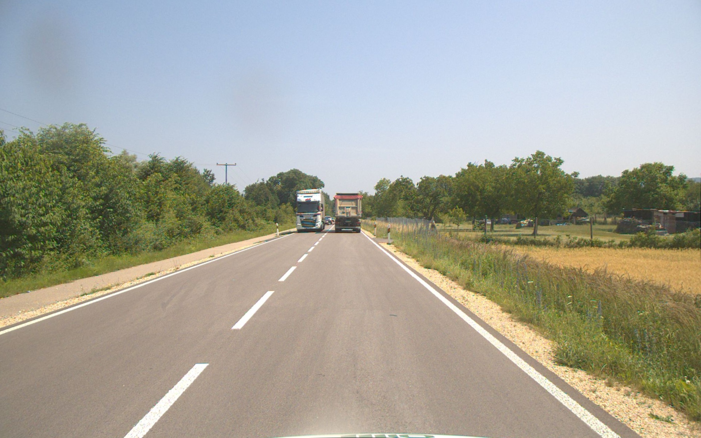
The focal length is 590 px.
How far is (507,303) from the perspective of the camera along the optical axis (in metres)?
10.7

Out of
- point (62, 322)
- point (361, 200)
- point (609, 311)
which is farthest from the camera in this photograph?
point (361, 200)

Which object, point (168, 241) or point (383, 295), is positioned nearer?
point (383, 295)

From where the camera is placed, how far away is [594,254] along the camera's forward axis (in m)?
27.9

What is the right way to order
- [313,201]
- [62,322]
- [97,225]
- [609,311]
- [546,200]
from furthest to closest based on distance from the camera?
[546,200] → [313,201] → [97,225] → [62,322] → [609,311]

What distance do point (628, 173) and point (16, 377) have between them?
77.7 m

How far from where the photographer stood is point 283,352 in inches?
262

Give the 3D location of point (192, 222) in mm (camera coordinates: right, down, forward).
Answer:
(-10476, 439, 37683)

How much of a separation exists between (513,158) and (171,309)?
195 ft

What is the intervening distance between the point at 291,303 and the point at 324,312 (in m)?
1.10

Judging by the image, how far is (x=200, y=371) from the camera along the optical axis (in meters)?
5.85

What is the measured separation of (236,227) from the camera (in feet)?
174

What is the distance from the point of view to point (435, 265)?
63.3 ft

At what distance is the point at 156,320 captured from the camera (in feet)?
29.6

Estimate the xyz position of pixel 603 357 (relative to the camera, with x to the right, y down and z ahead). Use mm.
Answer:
(2666, 1455, 6355)

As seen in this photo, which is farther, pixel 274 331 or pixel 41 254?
pixel 41 254

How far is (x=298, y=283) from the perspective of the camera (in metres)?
13.7

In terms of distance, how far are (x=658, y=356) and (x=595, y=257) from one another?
824 inches

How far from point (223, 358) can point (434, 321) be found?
11.5 ft

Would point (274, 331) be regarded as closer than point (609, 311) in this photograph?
Yes

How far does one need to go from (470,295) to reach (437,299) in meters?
1.69

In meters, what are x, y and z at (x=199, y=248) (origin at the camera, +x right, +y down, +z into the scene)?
(-9.06, 1.82, 33.96)

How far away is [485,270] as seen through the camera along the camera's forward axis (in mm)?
15780
